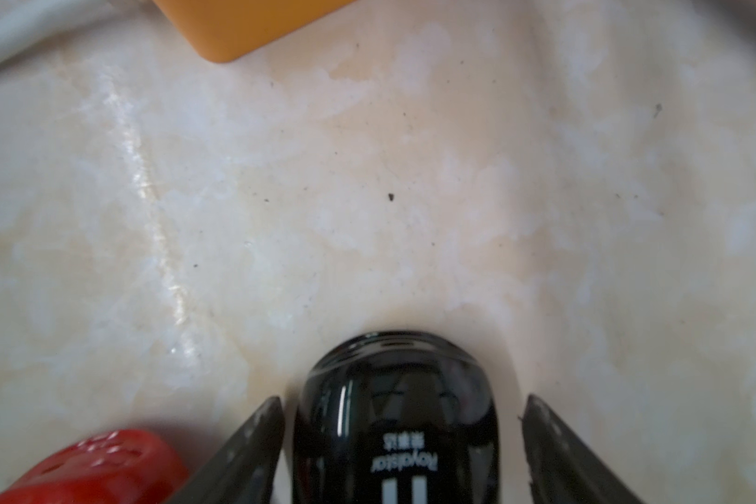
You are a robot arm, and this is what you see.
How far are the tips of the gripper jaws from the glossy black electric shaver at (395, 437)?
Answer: 0.8 in
